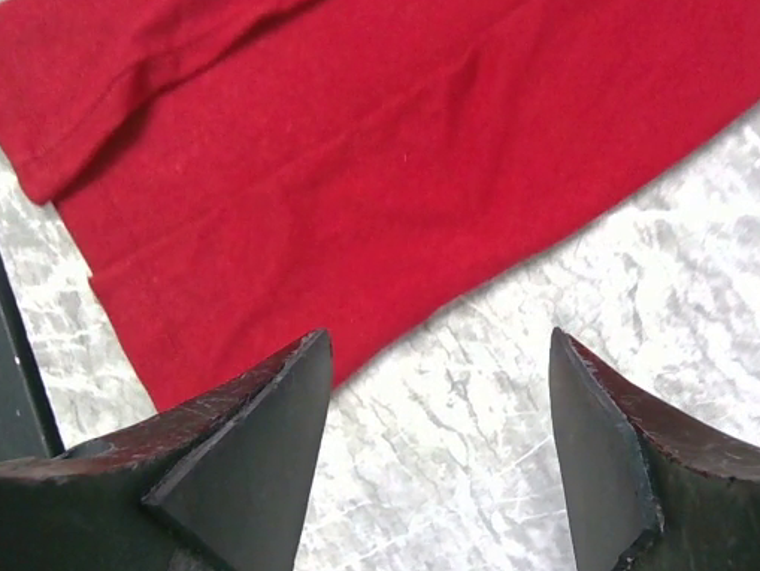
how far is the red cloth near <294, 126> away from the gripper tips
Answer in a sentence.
The red cloth near <294, 126> is 19.6 centimetres away.

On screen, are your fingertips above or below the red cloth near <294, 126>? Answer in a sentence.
The fingertips appear below the red cloth near <294, 126> in the photo.

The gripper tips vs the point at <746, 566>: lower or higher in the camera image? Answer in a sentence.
In the camera image, the gripper tips appear higher than the point at <746, 566>.

